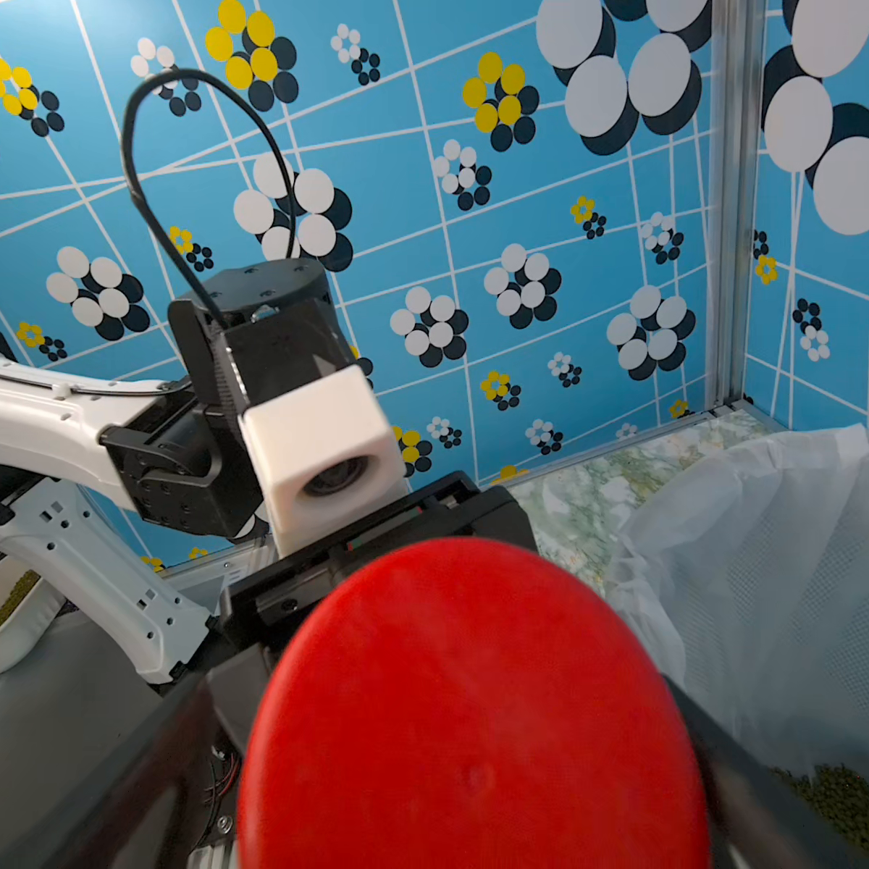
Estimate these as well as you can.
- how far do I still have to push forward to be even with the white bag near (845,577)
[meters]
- approximately 0.177 m
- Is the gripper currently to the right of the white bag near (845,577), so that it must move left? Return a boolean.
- false
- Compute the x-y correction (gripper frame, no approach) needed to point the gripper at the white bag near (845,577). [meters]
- 0.276 m to the right, 0.133 m down
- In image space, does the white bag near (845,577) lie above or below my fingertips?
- above
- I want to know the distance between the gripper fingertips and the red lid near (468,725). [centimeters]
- approximately 3.3 cm
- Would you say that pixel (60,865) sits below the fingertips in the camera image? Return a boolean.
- true
